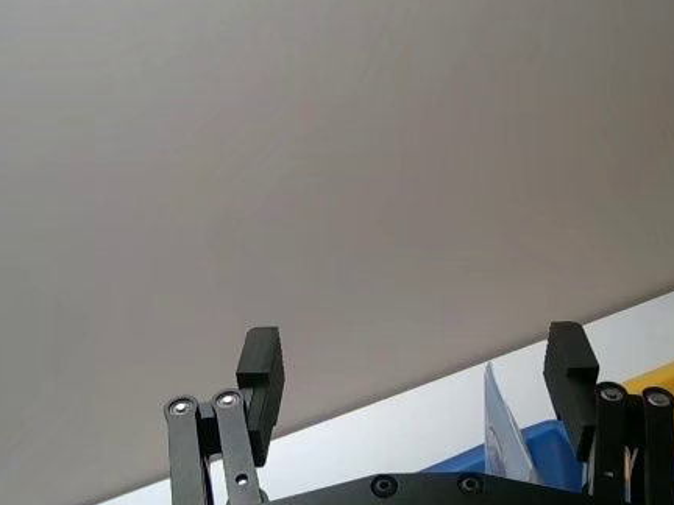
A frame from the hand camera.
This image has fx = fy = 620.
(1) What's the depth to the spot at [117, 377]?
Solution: 53.0 centimeters
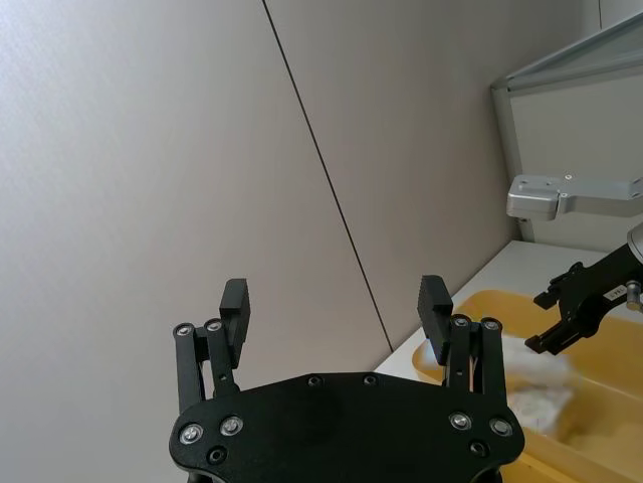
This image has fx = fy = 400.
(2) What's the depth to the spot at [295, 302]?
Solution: 60.4 centimeters
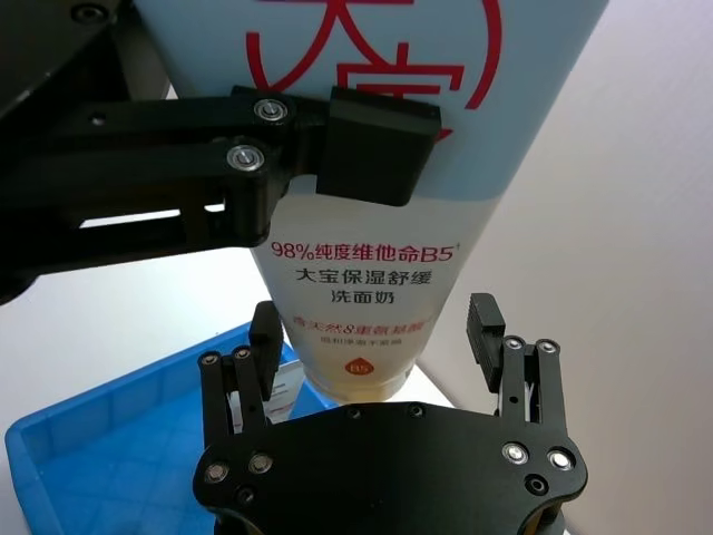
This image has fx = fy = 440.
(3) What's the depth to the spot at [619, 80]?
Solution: 36.4 centimeters
